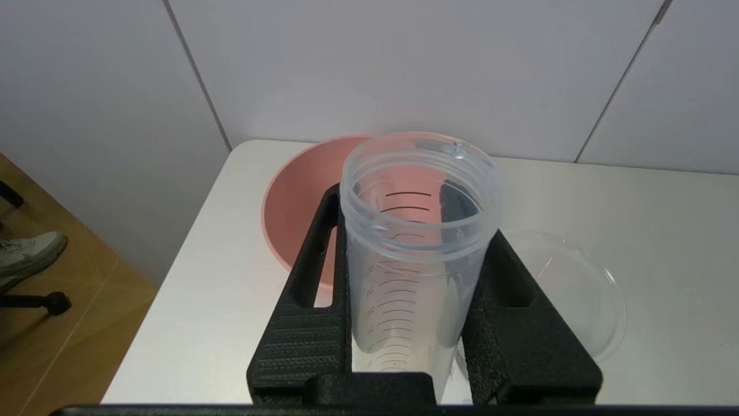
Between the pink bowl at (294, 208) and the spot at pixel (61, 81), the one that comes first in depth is the pink bowl at (294, 208).
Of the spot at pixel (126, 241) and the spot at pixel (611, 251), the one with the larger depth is the spot at pixel (126, 241).
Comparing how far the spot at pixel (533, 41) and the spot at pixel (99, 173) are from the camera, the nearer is the spot at pixel (533, 41).
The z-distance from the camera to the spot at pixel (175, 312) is 323 millimetres.
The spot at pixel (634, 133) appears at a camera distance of 365 millimetres.
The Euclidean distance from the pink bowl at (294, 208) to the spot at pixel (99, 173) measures 384 millimetres.
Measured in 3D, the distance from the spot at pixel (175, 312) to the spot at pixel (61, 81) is 291 millimetres.
